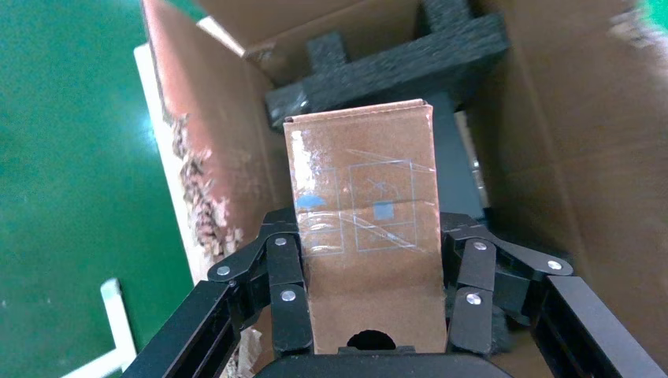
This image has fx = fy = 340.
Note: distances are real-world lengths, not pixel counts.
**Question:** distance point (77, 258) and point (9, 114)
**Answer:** 9.5 in

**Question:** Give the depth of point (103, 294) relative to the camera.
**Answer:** 19.7 in

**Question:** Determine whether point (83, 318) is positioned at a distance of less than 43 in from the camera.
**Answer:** Yes

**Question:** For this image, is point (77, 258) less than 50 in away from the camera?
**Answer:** Yes

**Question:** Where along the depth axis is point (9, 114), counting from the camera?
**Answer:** 20.3 in

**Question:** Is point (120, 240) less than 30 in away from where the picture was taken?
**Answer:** Yes

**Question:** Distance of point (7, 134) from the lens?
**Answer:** 20.3 in

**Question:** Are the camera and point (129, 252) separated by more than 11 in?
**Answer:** Yes

